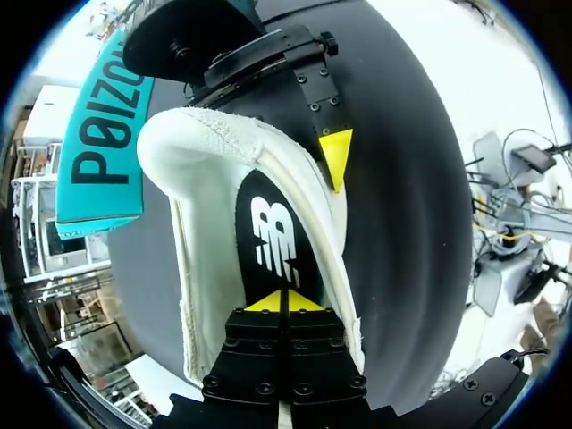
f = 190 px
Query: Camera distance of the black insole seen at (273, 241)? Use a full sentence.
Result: The distance from the camera to the black insole seen at (273, 241) is 11.8 centimeters.
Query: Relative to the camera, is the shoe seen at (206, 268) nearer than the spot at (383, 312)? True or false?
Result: true
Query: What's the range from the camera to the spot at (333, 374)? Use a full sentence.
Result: In camera coordinates, the spot at (333, 374) has a depth of 4.8 centimeters.
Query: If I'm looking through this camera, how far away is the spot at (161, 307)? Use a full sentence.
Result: The camera's distance to the spot at (161, 307) comes out to 24.5 centimeters.
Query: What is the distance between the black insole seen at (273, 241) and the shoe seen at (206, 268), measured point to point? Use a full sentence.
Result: distance from the black insole seen at (273, 241) to the shoe seen at (206, 268) is roughly 4.4 centimeters
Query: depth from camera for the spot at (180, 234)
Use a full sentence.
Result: The z-distance from the camera to the spot at (180, 234) is 8.6 centimeters.
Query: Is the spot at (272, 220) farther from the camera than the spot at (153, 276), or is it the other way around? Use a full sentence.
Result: In this photo, of the spot at (272, 220) and the spot at (153, 276), the more distant one is the spot at (153, 276).
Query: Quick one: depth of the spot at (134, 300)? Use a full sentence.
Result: The z-distance from the camera to the spot at (134, 300) is 29.7 centimeters.
